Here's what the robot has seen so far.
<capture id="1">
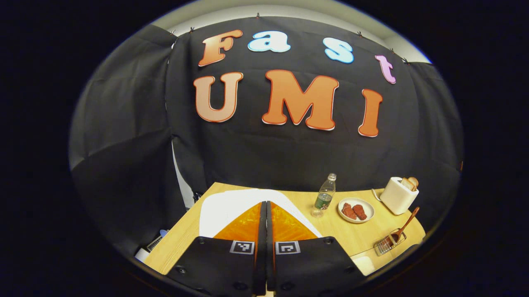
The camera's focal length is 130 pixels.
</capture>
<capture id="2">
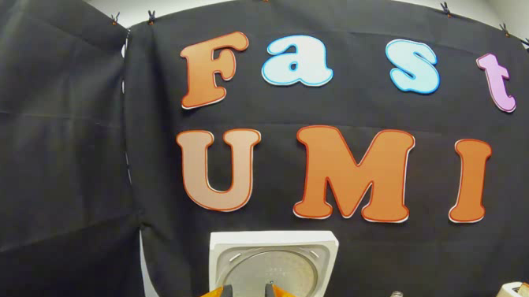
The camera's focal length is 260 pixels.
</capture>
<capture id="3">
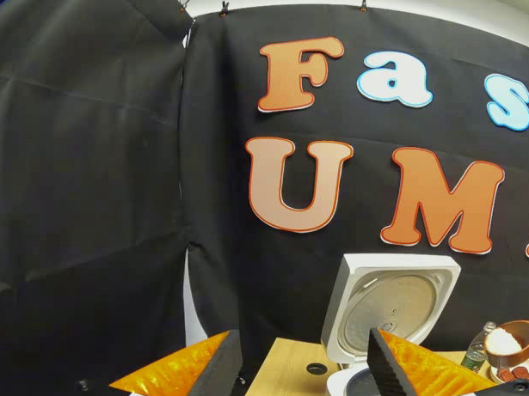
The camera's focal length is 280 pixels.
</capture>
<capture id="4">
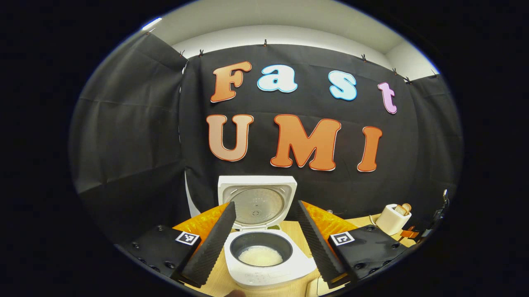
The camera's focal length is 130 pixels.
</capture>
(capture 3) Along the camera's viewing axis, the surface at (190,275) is 93 cm out.
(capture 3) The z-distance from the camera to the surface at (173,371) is 9 cm.
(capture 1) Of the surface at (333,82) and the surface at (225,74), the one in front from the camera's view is the surface at (333,82).
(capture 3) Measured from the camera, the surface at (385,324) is 40 cm away.
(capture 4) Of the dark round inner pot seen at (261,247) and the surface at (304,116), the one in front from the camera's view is the dark round inner pot seen at (261,247).
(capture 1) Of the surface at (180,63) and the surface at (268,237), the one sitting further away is the surface at (180,63).
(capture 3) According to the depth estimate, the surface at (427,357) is 9 cm from the camera.
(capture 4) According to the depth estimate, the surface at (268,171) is 71 cm from the camera.
